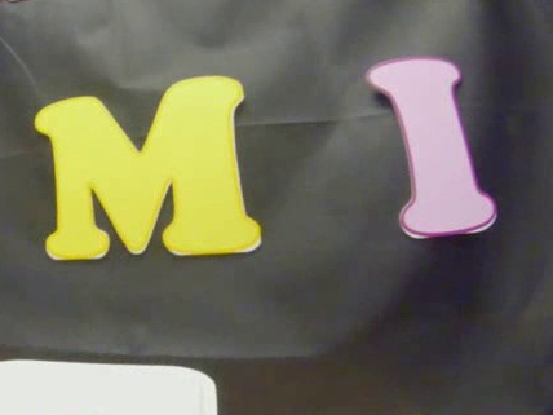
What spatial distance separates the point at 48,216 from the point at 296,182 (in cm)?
40.6

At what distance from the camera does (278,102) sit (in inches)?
24.71

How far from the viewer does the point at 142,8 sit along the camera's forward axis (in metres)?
0.644

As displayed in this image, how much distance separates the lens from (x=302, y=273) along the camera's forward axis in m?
0.603

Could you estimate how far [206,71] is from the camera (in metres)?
0.631

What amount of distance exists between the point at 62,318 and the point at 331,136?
1.782 ft

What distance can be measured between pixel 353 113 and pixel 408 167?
121 millimetres

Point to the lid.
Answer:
(43, 413)

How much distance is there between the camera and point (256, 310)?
1.969 feet

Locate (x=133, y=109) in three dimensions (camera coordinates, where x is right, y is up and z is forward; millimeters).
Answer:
(-217, 182, 622)

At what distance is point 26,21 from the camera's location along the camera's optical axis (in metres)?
0.631

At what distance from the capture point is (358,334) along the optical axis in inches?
23.62

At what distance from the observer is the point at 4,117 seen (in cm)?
61.4

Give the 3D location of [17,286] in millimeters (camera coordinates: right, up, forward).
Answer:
(-431, -153, 585)

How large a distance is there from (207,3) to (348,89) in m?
0.287
